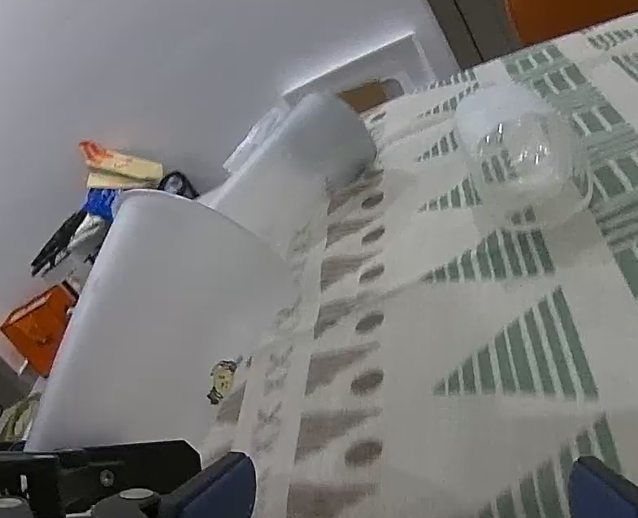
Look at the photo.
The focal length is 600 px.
Seen from the camera, the point at (209,3) lies at a depth of 1.744 m.
The 3D distance between the point at (540,224) and the point at (606,137) comes to 0.096 m.
The point at (308,403) sits 0.314 m from the camera.
The z-distance from the camera to the point at (606,137) is 0.360 m.
Looking through the camera, the point at (596,432) is about 0.204 m away.
From where the picture was taken, the point at (551,437) is about 0.215 m away.
The direct distance between the point at (58,267) and the point at (596,432) works out to 2.291 m.
